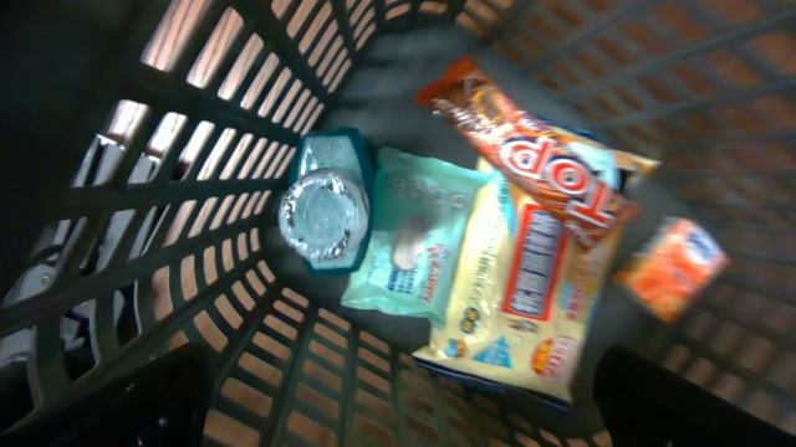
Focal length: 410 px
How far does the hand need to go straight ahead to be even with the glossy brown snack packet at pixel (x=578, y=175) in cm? 19 centimetres.
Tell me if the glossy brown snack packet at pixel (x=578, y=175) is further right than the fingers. Yep.
